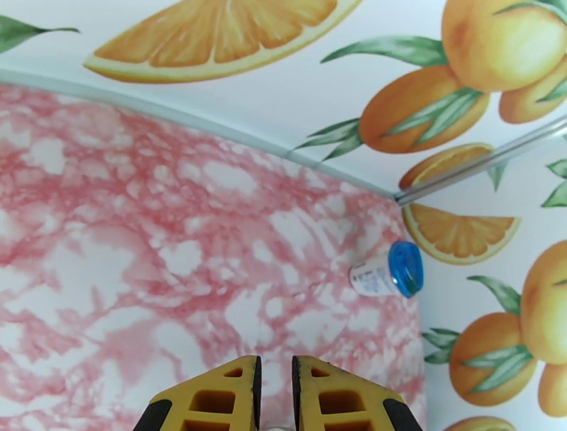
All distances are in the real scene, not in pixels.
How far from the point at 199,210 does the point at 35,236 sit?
19.4 centimetres

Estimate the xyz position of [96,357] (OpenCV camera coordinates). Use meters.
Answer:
(-0.164, 0.125, 0.212)

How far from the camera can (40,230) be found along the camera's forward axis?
0.209 m

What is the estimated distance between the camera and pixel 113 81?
0.294m

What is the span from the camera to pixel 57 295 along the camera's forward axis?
20.5 cm

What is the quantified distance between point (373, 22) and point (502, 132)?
0.476m

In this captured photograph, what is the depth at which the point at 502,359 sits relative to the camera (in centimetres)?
51.2

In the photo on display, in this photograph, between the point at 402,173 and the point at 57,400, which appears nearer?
the point at 57,400

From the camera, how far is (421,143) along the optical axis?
0.551 metres

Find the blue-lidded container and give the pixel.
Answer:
(388, 269)

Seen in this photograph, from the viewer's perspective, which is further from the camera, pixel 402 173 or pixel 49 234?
pixel 402 173

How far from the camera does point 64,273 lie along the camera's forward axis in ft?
0.710

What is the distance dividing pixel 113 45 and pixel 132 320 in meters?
0.291

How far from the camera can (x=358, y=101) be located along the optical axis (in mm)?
416

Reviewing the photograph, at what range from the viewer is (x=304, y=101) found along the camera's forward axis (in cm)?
40.5

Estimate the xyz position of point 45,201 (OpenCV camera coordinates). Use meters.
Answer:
(-0.221, -0.017, 0.219)

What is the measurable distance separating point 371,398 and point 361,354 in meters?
0.459

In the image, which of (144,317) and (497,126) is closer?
(144,317)
